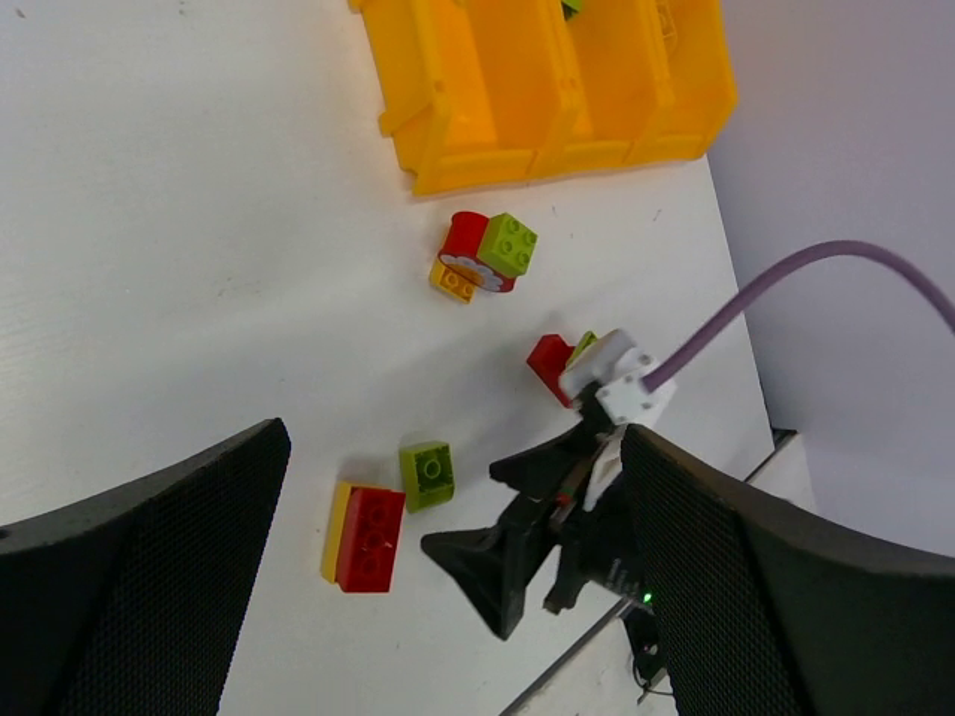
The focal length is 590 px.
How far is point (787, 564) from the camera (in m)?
0.072
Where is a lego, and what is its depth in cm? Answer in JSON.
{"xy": [426, 461], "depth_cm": 41.7}
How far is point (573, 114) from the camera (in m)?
0.437
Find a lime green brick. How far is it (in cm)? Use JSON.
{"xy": [509, 242], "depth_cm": 39.5}
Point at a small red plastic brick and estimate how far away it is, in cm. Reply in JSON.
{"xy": [373, 518], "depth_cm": 37.6}
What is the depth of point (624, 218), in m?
0.583
